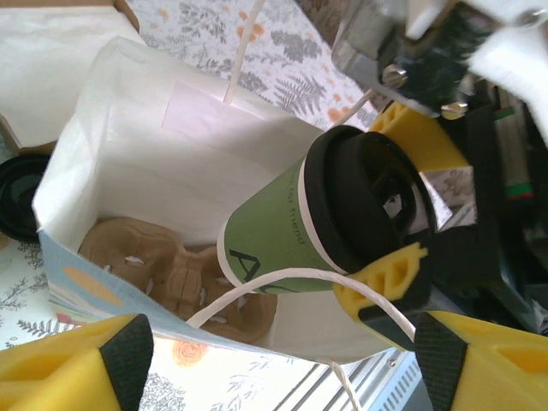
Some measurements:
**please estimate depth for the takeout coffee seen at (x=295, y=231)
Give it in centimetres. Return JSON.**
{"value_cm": 15.7}

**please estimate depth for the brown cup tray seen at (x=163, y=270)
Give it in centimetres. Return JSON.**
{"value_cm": 37.0}

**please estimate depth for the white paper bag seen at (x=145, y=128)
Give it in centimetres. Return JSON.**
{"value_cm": 25.1}

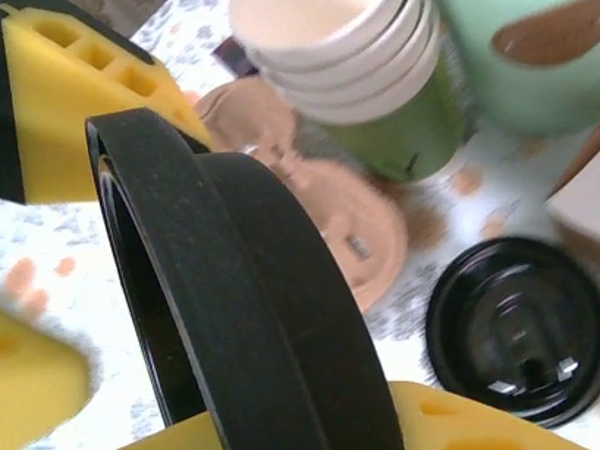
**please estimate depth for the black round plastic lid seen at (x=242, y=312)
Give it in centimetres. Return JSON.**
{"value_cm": 5.2}

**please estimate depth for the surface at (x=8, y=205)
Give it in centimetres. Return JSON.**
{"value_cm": 56.6}

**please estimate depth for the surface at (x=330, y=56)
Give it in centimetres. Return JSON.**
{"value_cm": 23.3}

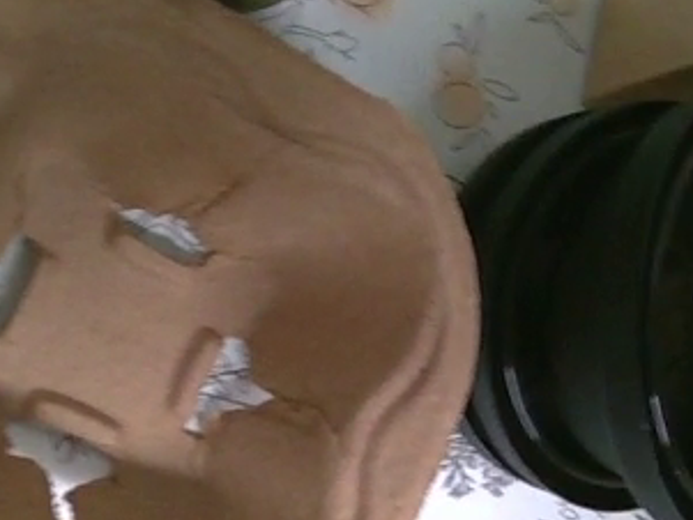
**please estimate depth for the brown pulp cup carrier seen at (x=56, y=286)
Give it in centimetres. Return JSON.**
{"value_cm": 17.5}

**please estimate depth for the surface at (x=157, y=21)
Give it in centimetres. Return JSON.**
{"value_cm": 14.1}

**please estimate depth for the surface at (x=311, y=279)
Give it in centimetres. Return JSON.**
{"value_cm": 18.4}

